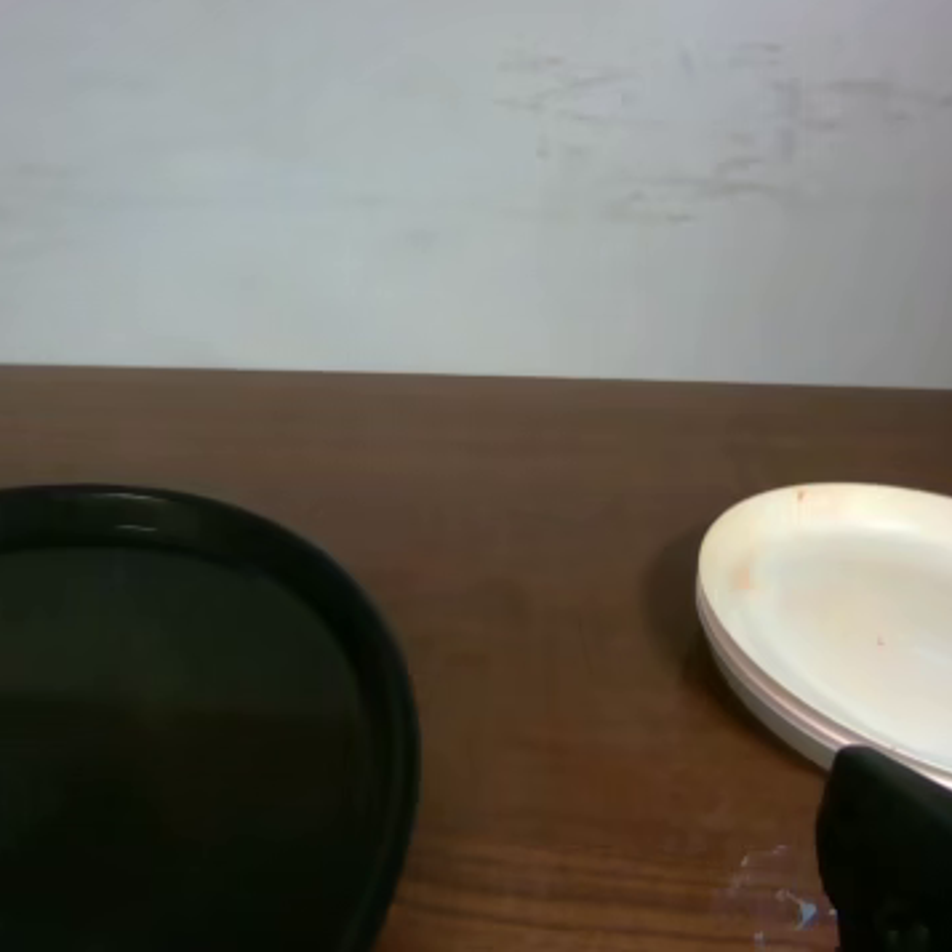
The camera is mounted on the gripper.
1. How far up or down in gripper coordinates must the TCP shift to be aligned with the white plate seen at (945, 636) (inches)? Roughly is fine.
down 6 in
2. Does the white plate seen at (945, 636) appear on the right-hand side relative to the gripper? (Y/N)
Y
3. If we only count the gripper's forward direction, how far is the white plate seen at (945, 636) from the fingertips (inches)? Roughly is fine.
9 in
